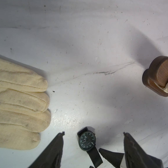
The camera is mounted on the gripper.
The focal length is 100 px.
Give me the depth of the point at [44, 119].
Roughly 193 mm.
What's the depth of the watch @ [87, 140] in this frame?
Roughly 226 mm.
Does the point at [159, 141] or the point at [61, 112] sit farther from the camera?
The point at [159, 141].
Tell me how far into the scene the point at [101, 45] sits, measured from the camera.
Roughly 213 mm.
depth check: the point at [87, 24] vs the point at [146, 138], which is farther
The point at [146, 138].
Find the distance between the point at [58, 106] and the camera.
Roughly 208 mm.
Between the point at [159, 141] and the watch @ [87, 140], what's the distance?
Roughly 307 mm.
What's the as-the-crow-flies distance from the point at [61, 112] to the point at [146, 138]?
Roughly 299 mm.
